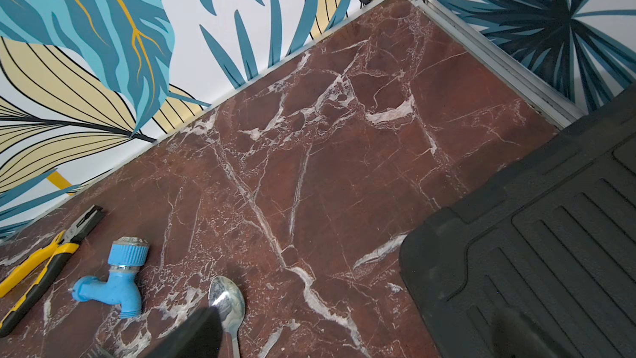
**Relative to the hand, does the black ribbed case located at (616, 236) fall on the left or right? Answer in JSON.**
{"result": "right"}

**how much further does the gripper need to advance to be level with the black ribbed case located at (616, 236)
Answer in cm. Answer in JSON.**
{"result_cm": 8.0}

